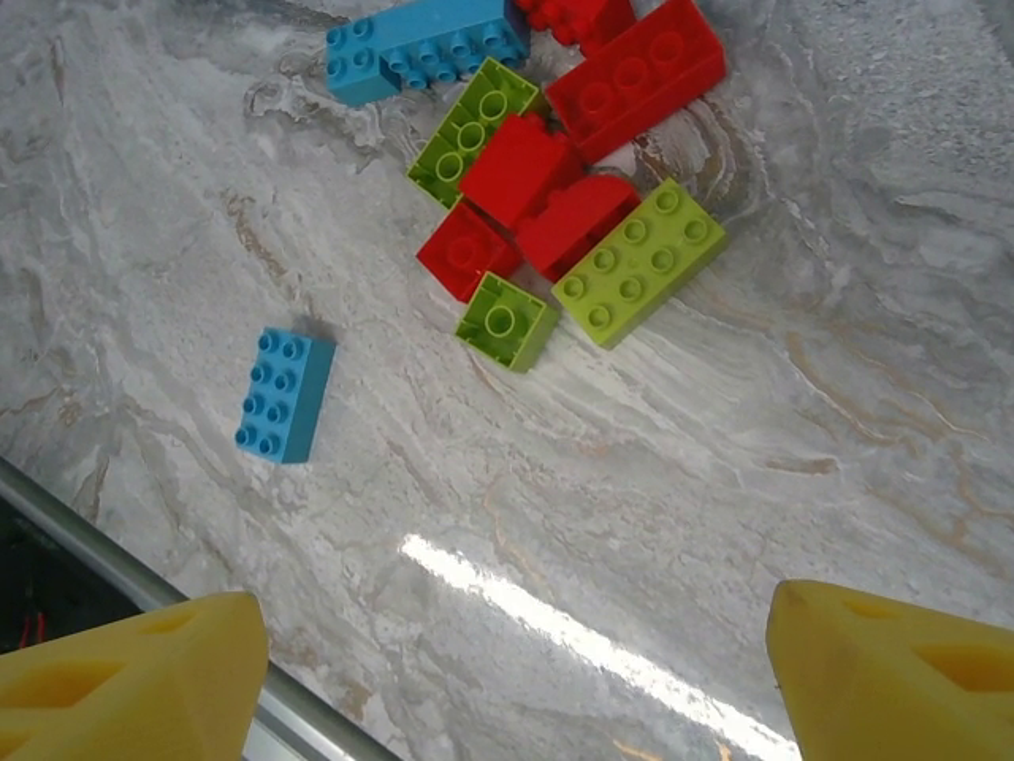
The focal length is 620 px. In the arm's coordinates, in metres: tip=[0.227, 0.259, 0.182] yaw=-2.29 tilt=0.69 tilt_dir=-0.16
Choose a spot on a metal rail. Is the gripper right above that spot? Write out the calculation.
Metal rail: pixel (95, 541)
Going straight down, the gripper lands at: (683, 517)
Gap right in the image ≈ -0.351 m
Gap up in the image ≈ -0.020 m
Image right, in the arm's axes = (cos(yaw), sin(yaw)) = (cos(-2.29), sin(-2.29)) = (-0.659, -0.752)
Image up, in the arm's axes = (-sin(yaw), cos(yaw)) = (0.752, -0.659)
Move = gap right × image right + gap up × image up = -0.351 × (-0.659, -0.752) + (-0.020) × (0.752, -0.659) = (0.216, 0.277) m
Goal = tip + move = (0.227, 0.259) + (0.216, 0.277) = (0.443, 0.536) m
Length of the move = √(0.216² + 0.277²) = 0.351 m
Lined up (within 0.02 m)? 0.351 ≥ 0.02, so no
